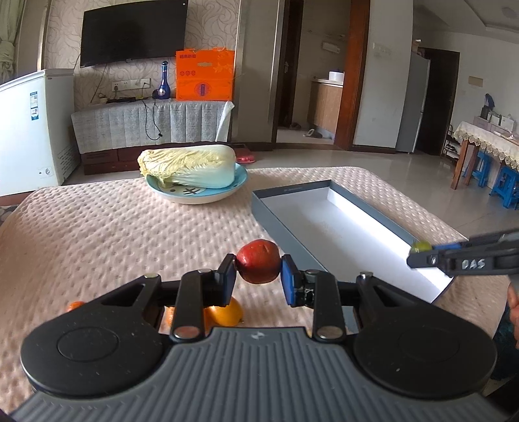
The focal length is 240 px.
<question>In pixel coordinates with the origin at the top-left and y increasing downward, which has the larger y value: the cabbage or the red fruit at x=258, y=261?</question>
<answer>The red fruit</answer>
<question>If I'm setting the box at x=204, y=72 down, will it need more room than the cabbage?</question>
<answer>Yes</answer>
<question>Suppose a life-size photo of the box at x=204, y=72 is scaled to the real-world size of the cabbage. Does it get enlarged?</question>
<answer>No</answer>
